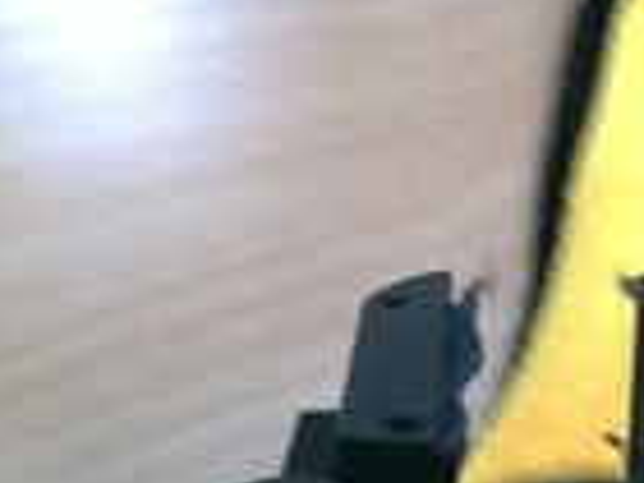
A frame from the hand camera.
Q1. I'd like to know how much farther the surface at (462, 117) is than the surface at (351, 466) from where the camera is. In centimeters, please. Digits only.
A1. 13.8

Q2. What depth does the camera see the surface at (549, 149) at (centimeters)? Digits only.
A2. 21.0

Q3. How far would I have to move to get from the surface at (301, 117) to the surface at (577, 80) in a straight line (centimeters)? Digits only.
A3. 6.3

Q4. Between the surface at (301, 117) and the surface at (595, 416), which is nearer the lens?
A4. surface at (595, 416)

Q5. Depth estimate for the surface at (577, 80), please. In centimeters, please. Digits only.
A5. 22.3

Q6. what depth is the surface at (315, 16) at
In centimeters, please. Digits only.
A6. 23.5

